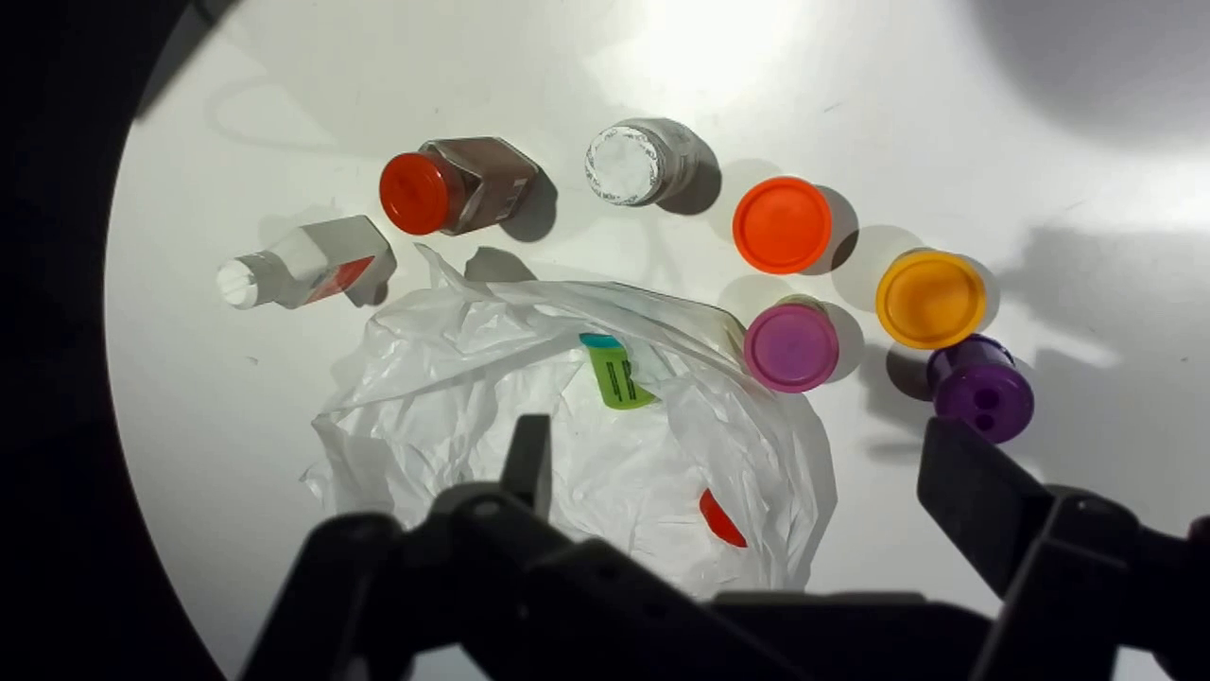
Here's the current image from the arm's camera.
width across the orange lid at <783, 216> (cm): 5
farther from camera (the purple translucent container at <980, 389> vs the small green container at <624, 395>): small green container
